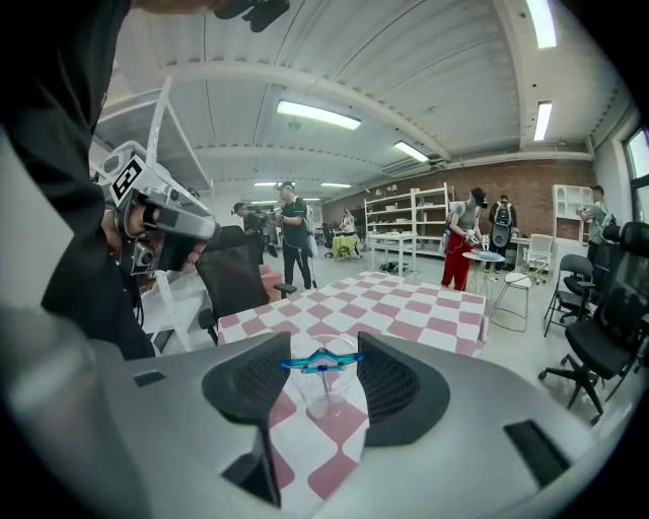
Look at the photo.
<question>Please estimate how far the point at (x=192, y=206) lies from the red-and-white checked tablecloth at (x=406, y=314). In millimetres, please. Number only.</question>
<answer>1938</answer>
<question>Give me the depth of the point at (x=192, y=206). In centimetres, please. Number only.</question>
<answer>124.5</answer>
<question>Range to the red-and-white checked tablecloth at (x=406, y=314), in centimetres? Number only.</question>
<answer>42.7</answer>
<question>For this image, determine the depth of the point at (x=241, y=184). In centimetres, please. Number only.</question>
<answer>461.6</answer>
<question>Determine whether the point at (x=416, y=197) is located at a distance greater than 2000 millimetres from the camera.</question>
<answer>yes</answer>
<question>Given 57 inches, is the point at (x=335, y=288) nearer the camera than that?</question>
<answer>yes</answer>
